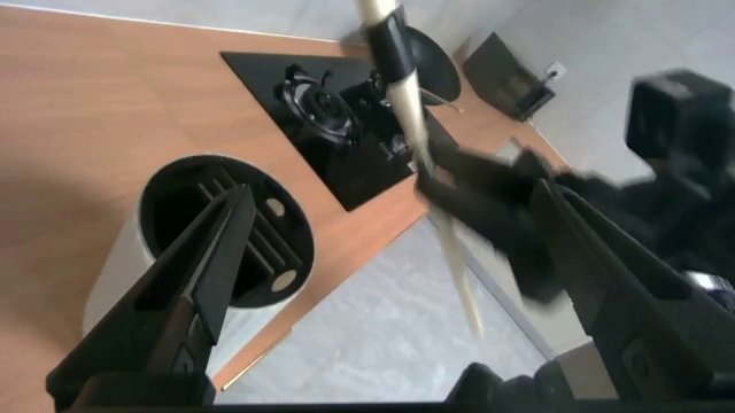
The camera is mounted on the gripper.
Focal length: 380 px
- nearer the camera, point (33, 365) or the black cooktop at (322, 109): Point (33, 365).
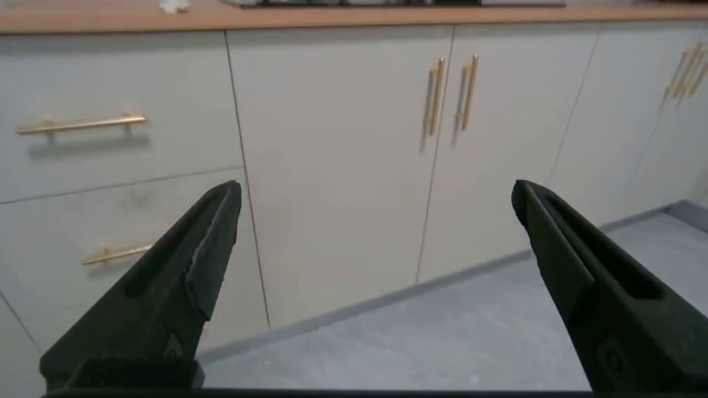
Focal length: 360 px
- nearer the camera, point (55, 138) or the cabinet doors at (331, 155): Point (55, 138).
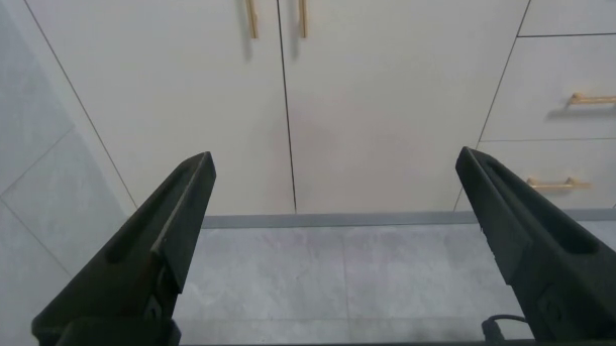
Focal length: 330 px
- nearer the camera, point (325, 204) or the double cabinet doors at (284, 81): The double cabinet doors at (284, 81).
